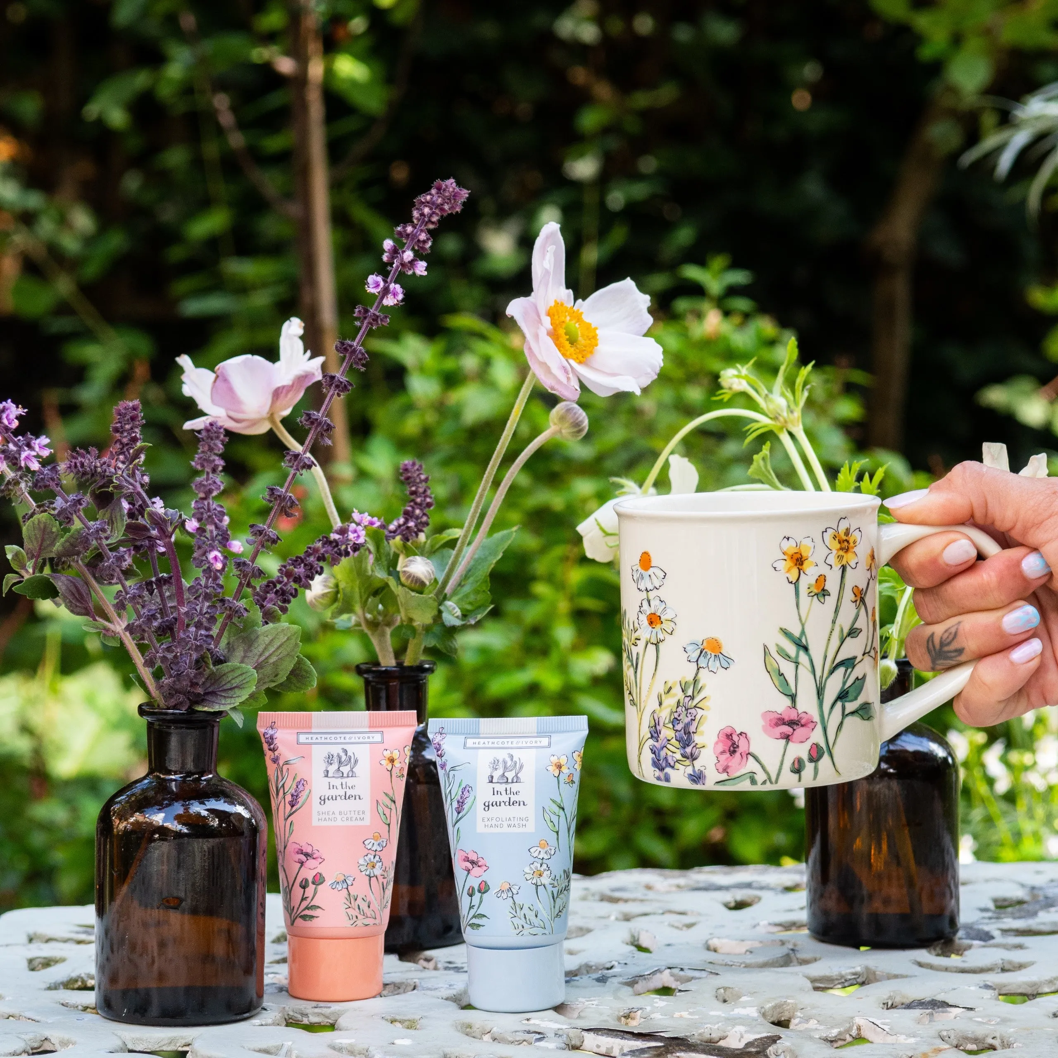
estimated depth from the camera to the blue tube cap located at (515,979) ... 65.2 cm
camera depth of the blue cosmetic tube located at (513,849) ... 64.3 cm
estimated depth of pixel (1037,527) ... 69.2 cm
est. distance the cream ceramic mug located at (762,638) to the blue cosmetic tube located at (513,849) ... 10.7 cm
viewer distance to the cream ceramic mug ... 63.5 cm
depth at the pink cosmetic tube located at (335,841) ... 65.0 cm
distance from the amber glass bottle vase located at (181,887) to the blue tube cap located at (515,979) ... 11.5 cm
